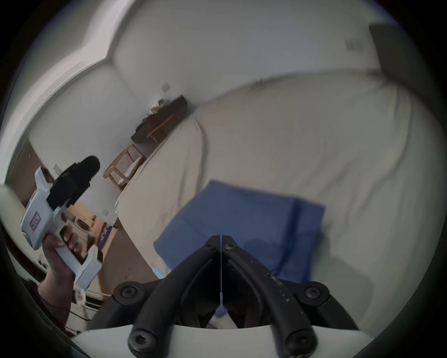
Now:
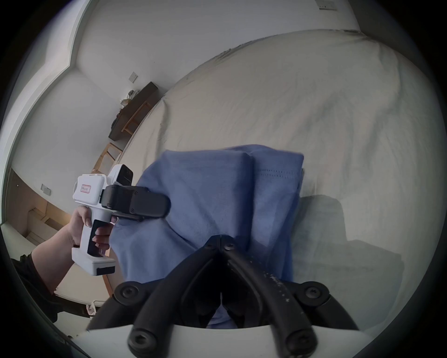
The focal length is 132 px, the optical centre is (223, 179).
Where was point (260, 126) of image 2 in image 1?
[300, 181]
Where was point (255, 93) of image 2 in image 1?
[296, 146]
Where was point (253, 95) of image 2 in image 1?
[294, 147]
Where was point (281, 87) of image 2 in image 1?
[317, 145]
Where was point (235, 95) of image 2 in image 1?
[277, 142]
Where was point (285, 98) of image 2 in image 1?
[320, 157]
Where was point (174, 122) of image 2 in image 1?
[215, 150]
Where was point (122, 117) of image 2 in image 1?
[149, 123]
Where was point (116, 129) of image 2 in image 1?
[140, 133]
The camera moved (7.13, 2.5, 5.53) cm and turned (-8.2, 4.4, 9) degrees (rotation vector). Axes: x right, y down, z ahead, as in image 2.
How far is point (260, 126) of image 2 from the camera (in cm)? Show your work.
Same point in image 1: (300, 181)
Lens distortion: too large to triangulate
Depth by eye ≈ 17.1 cm
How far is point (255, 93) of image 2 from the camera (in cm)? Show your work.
Same point in image 1: (296, 146)
Lens distortion: too large to triangulate
Depth by eye ≈ 22.1 cm
